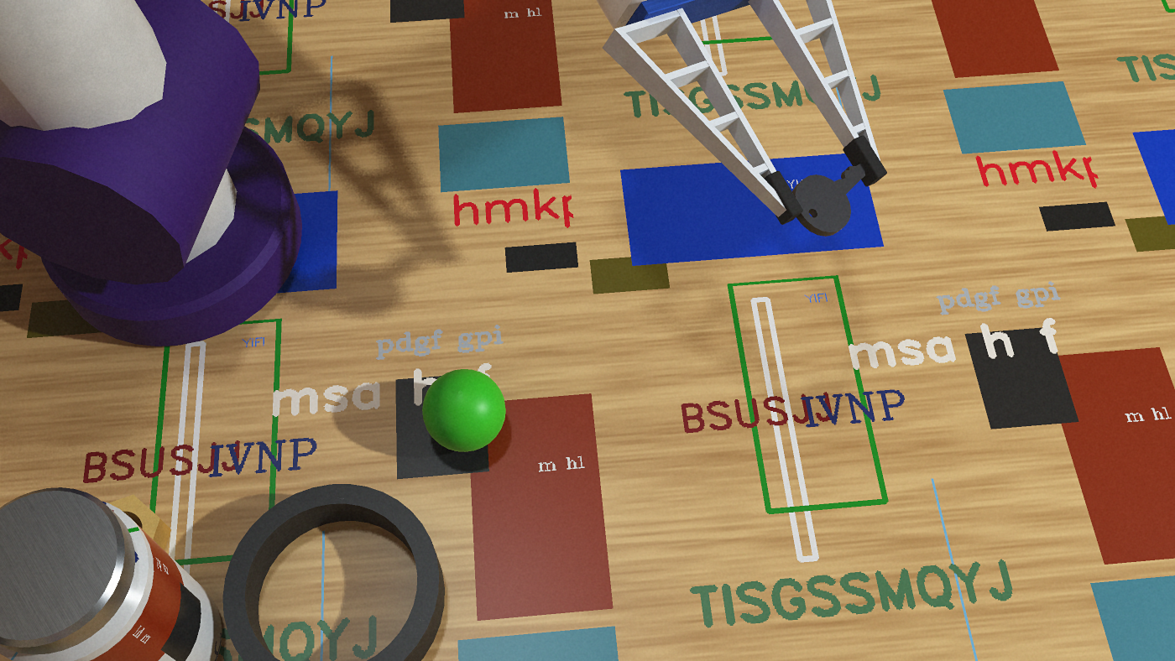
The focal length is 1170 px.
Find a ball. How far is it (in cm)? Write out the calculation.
Pixel: (463, 410)
Edge pixels: (434, 439), (492, 381)
Apparent span = sqrt((492 - 434)^2 + (439 - 381)^2) = 82 px
Real span: about 3.8 cm
Distance = focal length * real span / apparent span = 1170 * 3.8 / 82 = 54.2 cm
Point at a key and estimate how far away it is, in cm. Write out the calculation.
Pixel: (827, 200)
Edge pixels: (827, 178), (839, 229)
Apparent span = sqrt((839 - 827)^2 + (229 - 178)^2) = 52 px
Real span: about 2.3 cm
Distance = focal length * real span / apparent span = 1170 * 2.3 / 52 = 51.8 cm
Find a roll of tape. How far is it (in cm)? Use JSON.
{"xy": [310, 517], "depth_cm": 54.3}
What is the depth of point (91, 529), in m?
0.423
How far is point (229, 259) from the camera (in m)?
0.585
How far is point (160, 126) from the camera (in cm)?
50.7
